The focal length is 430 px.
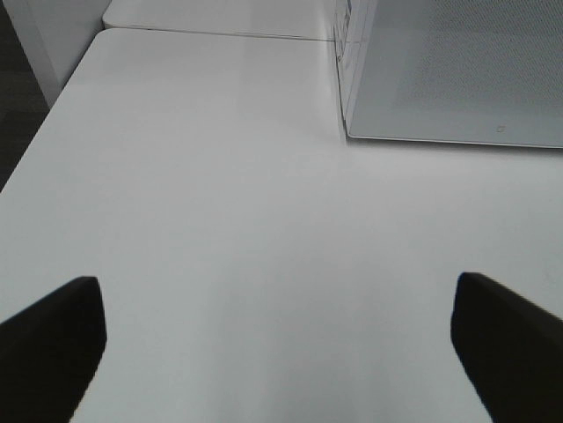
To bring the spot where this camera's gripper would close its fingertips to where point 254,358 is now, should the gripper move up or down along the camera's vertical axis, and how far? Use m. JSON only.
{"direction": "down", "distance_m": 0.098}

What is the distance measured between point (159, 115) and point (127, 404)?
341 millimetres

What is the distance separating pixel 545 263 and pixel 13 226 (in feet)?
1.666

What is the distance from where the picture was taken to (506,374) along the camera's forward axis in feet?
0.322

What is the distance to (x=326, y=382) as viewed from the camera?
0.331 m

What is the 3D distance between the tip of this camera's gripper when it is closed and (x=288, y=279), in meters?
0.275

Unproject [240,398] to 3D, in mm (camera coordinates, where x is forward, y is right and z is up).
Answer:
(321, -29, -151)

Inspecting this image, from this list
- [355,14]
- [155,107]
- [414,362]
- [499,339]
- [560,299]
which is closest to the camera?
[499,339]

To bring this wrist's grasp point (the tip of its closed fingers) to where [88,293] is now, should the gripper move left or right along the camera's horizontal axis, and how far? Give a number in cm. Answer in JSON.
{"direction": "left", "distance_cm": 4.8}

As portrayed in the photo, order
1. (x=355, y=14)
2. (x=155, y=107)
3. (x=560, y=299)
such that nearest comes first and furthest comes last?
(x=560, y=299)
(x=355, y=14)
(x=155, y=107)

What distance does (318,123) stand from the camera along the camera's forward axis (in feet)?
1.802

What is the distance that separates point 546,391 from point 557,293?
37.1 cm

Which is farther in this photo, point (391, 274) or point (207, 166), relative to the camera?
point (207, 166)

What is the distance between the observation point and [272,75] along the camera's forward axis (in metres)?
0.619

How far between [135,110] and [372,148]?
0.299 metres

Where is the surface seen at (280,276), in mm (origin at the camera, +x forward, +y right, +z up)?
(394, 0, -76)

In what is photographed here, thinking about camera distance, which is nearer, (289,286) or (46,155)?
(289,286)

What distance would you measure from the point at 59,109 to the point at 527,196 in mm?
557

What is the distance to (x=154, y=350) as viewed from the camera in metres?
0.343

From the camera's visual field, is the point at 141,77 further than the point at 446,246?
Yes

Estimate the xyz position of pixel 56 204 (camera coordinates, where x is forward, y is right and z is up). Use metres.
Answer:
(0.438, -0.223, -0.012)

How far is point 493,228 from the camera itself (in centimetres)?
44.3

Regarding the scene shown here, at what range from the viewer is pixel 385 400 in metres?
0.325

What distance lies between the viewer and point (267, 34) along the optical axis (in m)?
0.695

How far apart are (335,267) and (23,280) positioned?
274 mm

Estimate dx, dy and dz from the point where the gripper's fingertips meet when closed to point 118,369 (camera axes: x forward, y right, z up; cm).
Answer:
(21.0, -12.2, -10.2)

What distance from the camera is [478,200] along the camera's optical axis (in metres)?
0.468
